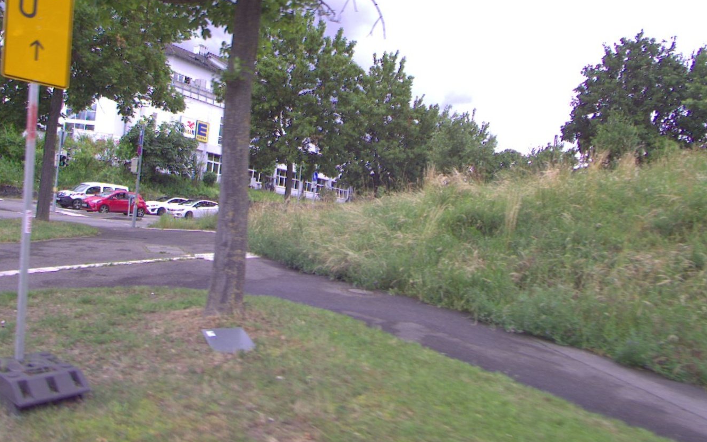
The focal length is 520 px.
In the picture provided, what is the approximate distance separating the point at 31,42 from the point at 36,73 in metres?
0.19

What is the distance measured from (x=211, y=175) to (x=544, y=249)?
43.4 meters

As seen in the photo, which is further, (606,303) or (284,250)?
(284,250)

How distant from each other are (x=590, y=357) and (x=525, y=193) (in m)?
6.14

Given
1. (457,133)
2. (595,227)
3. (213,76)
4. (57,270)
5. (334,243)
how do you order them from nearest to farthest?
(213,76)
(57,270)
(595,227)
(334,243)
(457,133)

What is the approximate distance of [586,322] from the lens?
23.5 ft

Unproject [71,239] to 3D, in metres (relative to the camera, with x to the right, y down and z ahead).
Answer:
(-7.23, 0.44, 12.99)

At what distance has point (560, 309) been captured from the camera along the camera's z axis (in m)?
7.00

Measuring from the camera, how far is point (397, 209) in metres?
13.9

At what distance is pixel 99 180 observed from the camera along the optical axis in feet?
129

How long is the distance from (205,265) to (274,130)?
1837 cm

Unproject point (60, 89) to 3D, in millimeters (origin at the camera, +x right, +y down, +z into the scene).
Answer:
(-1983, -855, 3430)

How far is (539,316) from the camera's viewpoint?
24.5 ft

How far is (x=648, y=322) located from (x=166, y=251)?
9.72 meters

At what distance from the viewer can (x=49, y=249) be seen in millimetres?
10254

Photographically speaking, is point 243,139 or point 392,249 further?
point 392,249

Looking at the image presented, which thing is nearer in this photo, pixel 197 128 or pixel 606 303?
pixel 606 303

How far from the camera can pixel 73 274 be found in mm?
8042

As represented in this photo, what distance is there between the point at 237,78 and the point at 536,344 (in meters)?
4.81

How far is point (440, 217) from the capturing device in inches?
486

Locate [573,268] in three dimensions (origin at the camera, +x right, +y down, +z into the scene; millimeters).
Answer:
(3755, 787, 9271)

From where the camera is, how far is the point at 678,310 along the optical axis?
667cm

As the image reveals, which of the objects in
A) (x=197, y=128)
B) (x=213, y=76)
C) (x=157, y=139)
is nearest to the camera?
(x=213, y=76)
